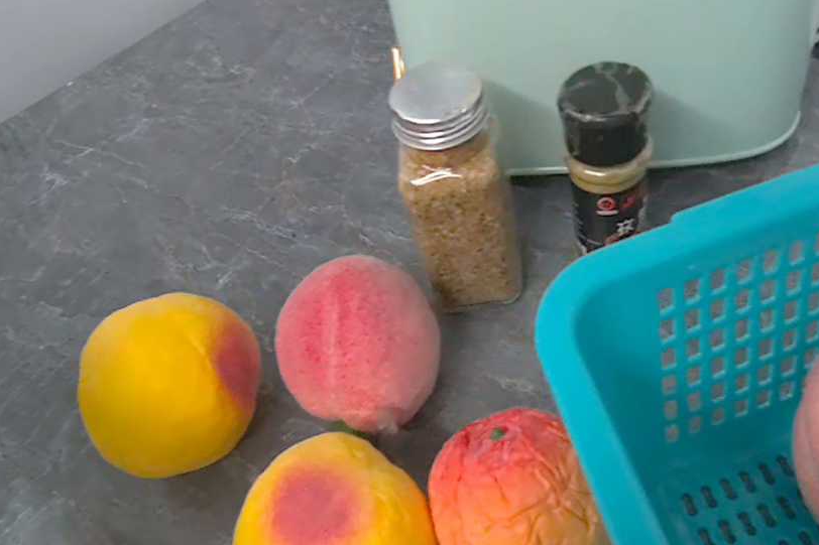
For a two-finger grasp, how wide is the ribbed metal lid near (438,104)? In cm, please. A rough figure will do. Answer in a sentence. Width-wise, the ribbed metal lid near (438,104) comes in at 4 cm.
